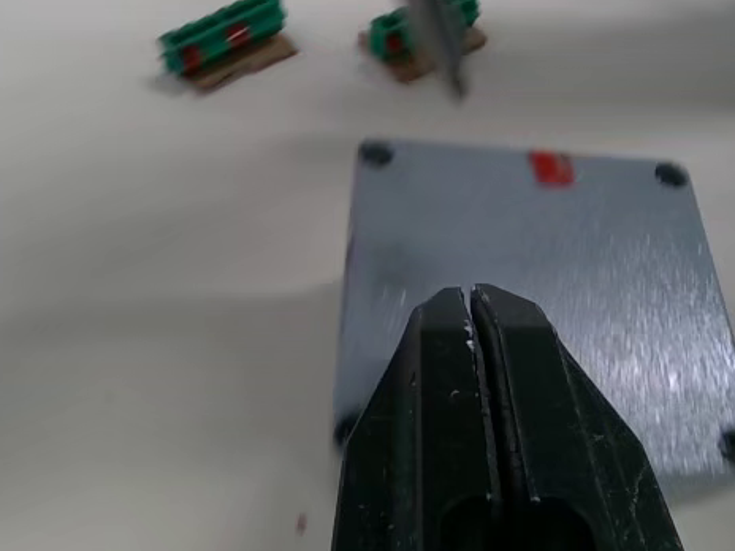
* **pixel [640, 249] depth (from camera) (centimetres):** 11.7
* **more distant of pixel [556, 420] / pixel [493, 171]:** pixel [493, 171]
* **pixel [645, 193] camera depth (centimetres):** 12.3
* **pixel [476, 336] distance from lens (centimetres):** 7.9
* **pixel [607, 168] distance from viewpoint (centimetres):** 12.6
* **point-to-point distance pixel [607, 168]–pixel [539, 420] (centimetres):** 8.0
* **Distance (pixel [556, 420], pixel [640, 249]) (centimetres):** 6.7
